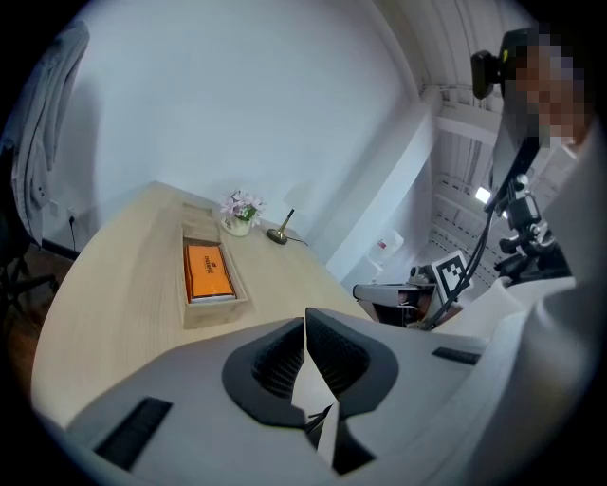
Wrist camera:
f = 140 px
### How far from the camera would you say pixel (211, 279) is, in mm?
238 millimetres

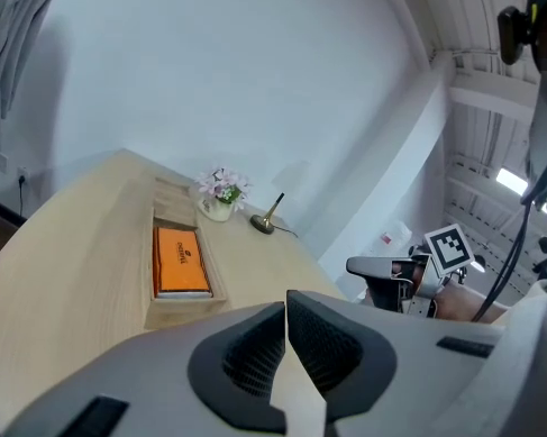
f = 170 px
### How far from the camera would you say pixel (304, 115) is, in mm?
826 millimetres

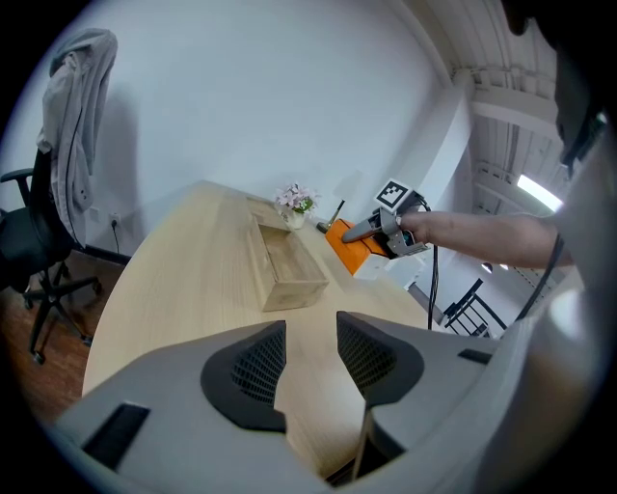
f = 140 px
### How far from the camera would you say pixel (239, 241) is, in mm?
358 millimetres

